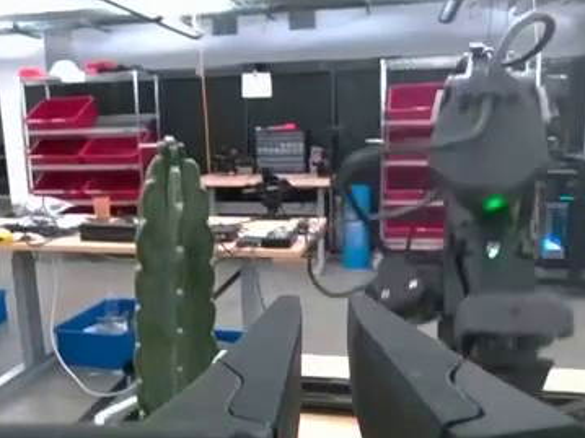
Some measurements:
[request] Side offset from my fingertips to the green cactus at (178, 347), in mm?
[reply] 87 mm left
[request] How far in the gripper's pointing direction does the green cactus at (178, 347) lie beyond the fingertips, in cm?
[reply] About 24.9 cm
